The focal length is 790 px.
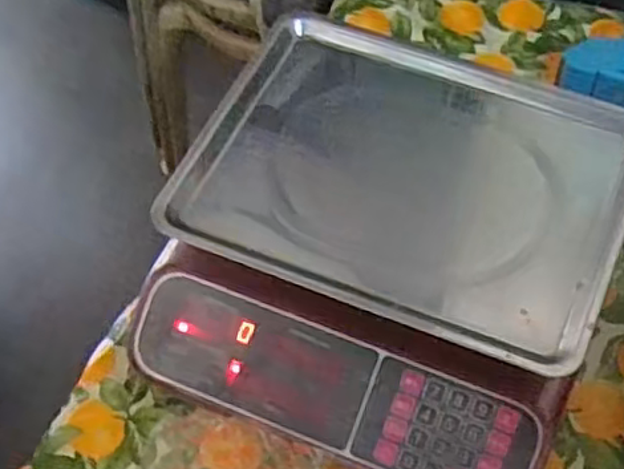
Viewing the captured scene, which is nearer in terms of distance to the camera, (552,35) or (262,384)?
(262,384)

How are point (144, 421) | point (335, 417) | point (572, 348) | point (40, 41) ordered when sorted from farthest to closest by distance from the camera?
point (40, 41)
point (144, 421)
point (335, 417)
point (572, 348)

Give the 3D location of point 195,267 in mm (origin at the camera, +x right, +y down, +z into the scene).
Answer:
(-86, 26, 614)

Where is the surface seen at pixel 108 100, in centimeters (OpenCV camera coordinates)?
(-43.6, -28.5, 182.7)

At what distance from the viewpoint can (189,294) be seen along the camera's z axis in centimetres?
61.0

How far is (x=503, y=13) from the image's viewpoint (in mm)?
834

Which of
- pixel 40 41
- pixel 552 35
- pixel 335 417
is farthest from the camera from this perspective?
pixel 40 41

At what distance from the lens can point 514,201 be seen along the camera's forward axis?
0.582 m

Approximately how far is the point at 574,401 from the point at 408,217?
19.9 centimetres

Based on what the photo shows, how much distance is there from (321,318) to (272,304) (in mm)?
38

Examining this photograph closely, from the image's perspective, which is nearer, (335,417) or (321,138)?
(335,417)

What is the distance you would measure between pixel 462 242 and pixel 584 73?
24.1 centimetres

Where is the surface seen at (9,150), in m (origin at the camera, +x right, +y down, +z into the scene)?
(-0.605, -0.163, 1.715)

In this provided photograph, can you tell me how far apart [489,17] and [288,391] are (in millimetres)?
470

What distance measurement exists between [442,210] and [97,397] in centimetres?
30.9

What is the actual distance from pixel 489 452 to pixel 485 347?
2.93 inches

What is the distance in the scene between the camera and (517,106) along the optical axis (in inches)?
24.15

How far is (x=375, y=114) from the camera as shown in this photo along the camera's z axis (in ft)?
2.095

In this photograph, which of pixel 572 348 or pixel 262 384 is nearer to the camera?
pixel 572 348

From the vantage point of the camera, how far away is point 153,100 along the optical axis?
1.365 m

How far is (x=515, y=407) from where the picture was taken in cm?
53.2

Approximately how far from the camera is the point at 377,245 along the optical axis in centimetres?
59.7

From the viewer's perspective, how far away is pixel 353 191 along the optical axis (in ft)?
2.021
